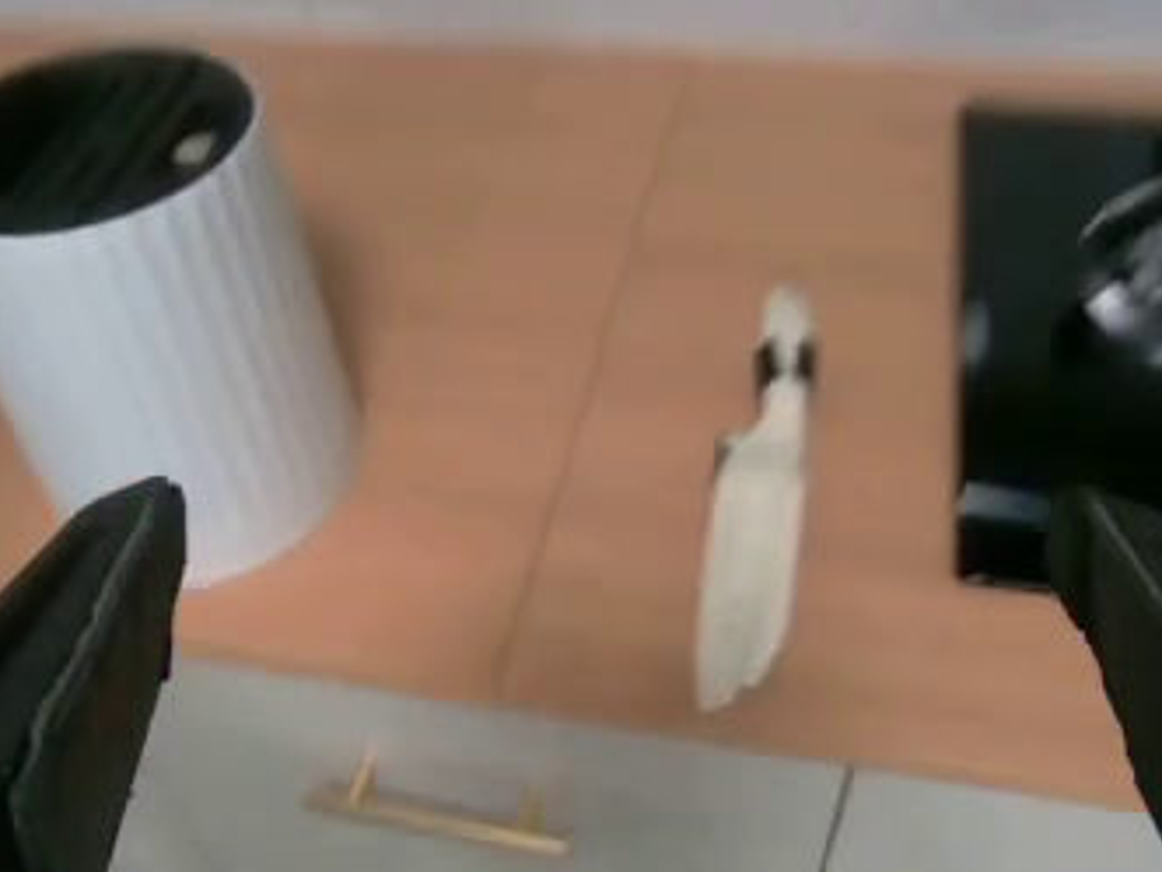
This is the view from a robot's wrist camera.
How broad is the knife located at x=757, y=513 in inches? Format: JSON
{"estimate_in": 1.7}

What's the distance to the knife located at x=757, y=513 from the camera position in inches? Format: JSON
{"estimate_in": 22.0}

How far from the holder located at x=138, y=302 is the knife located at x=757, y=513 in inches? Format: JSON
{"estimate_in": 11.7}

